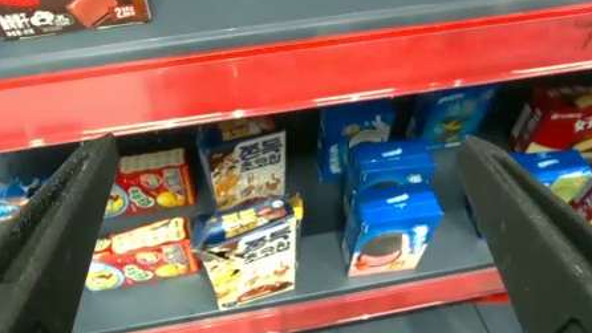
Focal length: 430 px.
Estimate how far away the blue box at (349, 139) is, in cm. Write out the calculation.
Actual size: about 9.6 cm
Endpoints: (319, 141), (388, 138)
Size in the image = sqrt((388 - 319)^2 + (141 - 138)^2) = 69 px
Depth = focal length * actual size / size in the image = 430 * 9.6 / 69 = 59.8 cm
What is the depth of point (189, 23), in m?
0.247
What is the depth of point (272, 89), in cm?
24.7
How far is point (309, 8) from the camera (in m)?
0.252
